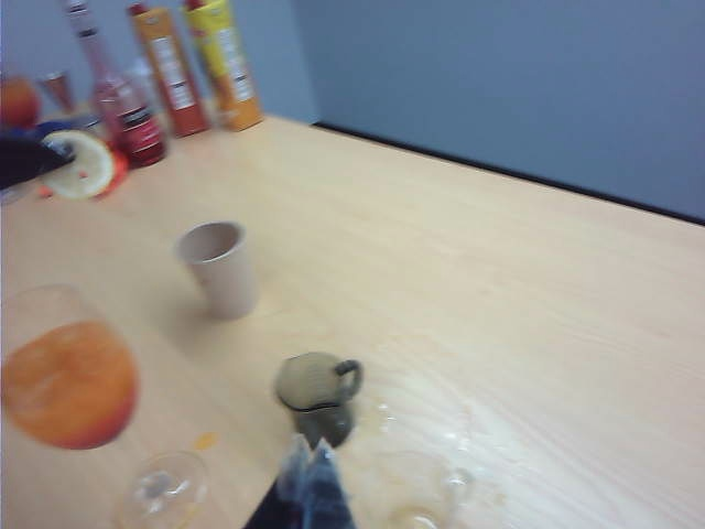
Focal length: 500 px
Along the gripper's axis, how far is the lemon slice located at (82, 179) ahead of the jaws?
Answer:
about 0.259 m
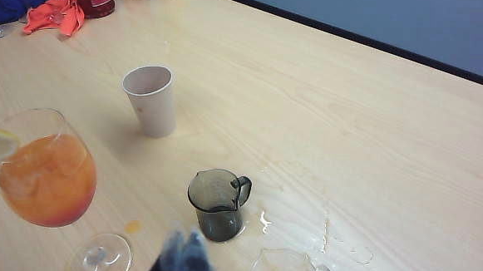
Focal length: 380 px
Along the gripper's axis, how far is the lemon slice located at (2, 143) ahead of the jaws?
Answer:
about 0.172 m
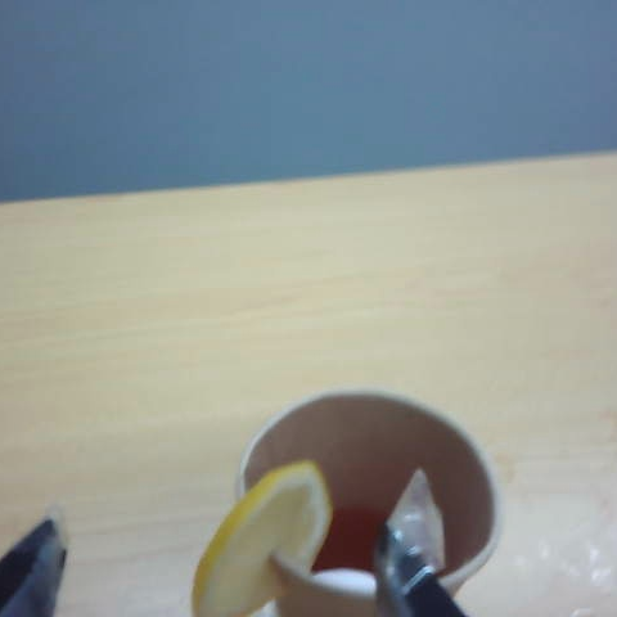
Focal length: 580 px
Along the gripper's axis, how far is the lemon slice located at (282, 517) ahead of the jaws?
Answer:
about 0.040 m
